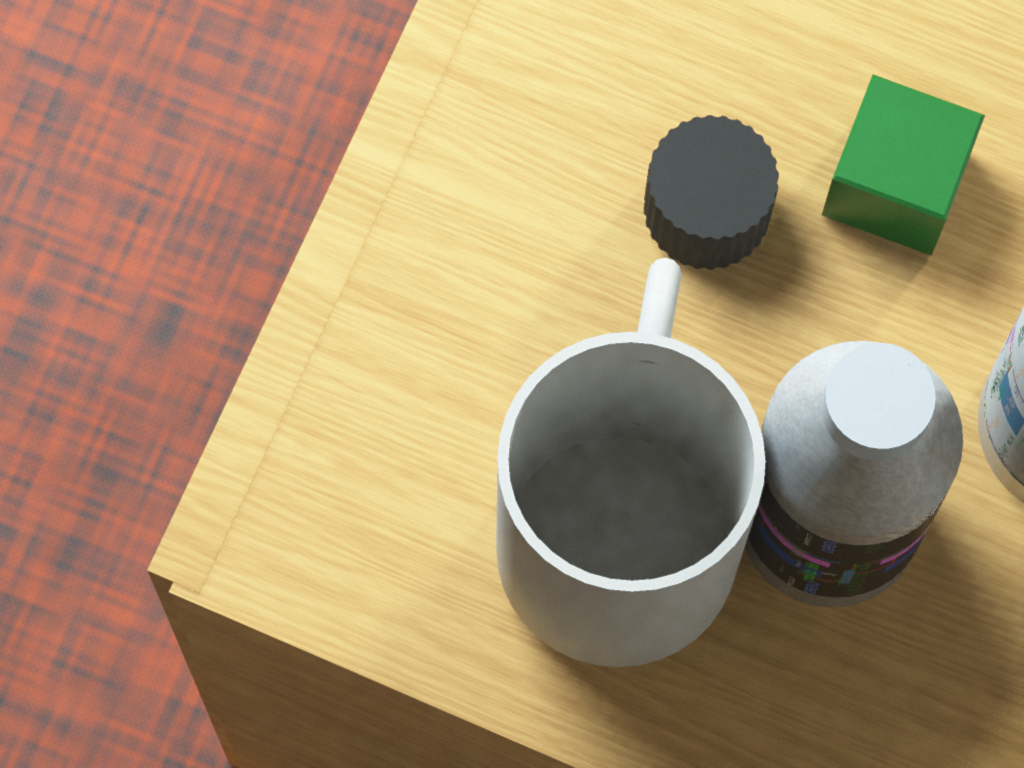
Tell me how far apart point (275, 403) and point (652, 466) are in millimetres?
120

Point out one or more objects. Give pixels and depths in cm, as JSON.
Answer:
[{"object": "cube", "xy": [902, 164], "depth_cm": 107.1}, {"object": "bottle", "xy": [852, 472], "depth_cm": 95.8}]

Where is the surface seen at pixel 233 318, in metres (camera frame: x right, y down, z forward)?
(-0.119, -0.028, 1.473)

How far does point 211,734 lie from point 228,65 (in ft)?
0.967

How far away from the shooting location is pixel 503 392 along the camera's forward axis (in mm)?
1088

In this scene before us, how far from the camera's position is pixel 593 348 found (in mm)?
979

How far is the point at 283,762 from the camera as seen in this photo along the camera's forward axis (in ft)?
4.330

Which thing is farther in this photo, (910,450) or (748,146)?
(748,146)

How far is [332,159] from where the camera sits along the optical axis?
149.3 centimetres

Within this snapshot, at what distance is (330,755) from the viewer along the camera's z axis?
1250 millimetres

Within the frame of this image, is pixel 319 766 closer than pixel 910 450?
No

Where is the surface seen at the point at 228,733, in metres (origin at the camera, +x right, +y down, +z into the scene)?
(-0.108, 0.133, 1.309)

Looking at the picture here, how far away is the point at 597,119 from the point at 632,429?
4.30 inches

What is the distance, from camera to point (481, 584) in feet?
3.515

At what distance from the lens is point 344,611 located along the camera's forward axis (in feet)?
3.506

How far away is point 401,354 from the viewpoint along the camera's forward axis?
1091mm

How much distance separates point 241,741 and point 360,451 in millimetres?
265
